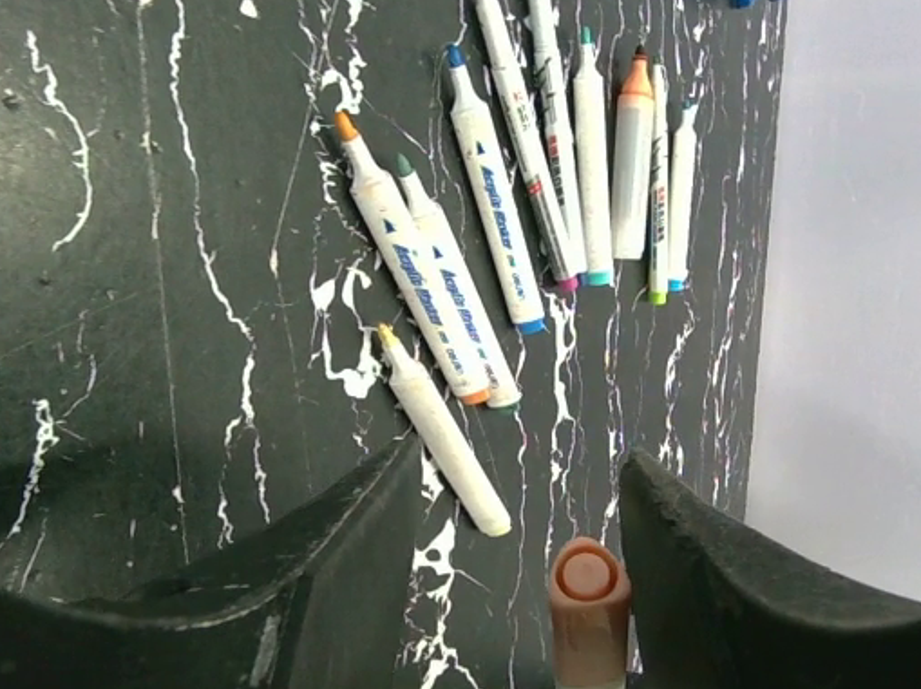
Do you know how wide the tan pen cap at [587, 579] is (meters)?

0.012 m

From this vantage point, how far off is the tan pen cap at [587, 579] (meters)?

0.104 m

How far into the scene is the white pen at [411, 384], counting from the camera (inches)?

8.9 in

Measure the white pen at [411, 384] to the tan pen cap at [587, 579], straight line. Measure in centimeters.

13.4 cm

